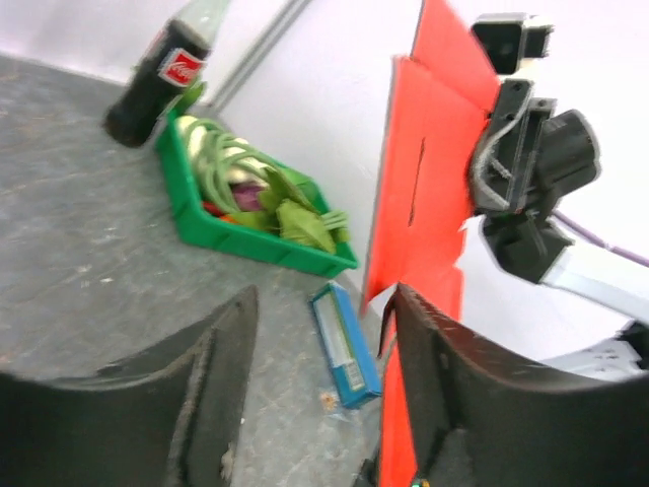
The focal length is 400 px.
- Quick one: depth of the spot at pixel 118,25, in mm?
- Around 623 mm.
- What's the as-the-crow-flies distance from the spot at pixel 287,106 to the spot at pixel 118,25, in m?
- That's roughly 0.36 m.
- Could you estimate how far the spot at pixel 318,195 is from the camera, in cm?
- I'd say 87 cm.
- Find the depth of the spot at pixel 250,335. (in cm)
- 14 cm.
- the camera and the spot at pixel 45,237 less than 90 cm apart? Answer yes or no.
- yes
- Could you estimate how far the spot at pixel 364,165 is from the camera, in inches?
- Maybe 34 in.
